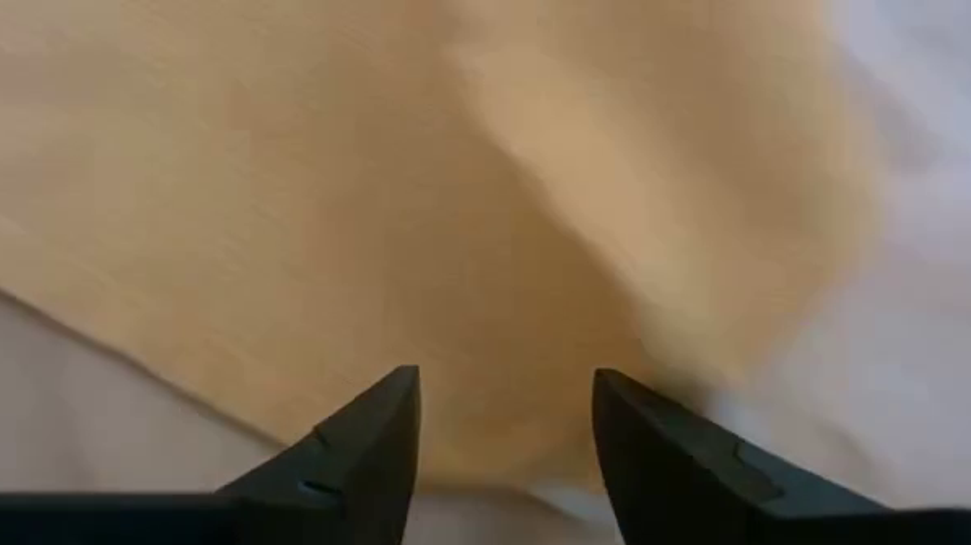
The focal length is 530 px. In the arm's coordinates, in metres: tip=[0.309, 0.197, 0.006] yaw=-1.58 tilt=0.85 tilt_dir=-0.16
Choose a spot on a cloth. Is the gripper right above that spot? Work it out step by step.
Cloth: pixel (308, 192)
Where the gripper would land: (492, 409)
Offset right in the image ≈ -0.051 m
Offset up in the image ≈ 0.059 m
Image right, in the arm's axes = (cos(yaw), sin(yaw)) = (cos(-1.58), sin(-1.58)) = (-0.009, -1.000)
Image up, in the arm's axes = (-sin(yaw), cos(yaw)) = (1.000, -0.009)
Move = offset right × image right + offset up × image up = -0.051 × (-0.009, -1.000) + 0.059 × (1.000, -0.009) = (0.059, 0.050) m
Goal = tip + move = (0.309, 0.197) + (0.059, 0.050) = (0.368, 0.247) m
Distance to move = √(0.059² + 0.050²) = 0.077 m
Lined up (within 0.02 m)? 0.077 ≥ 0.02, so no
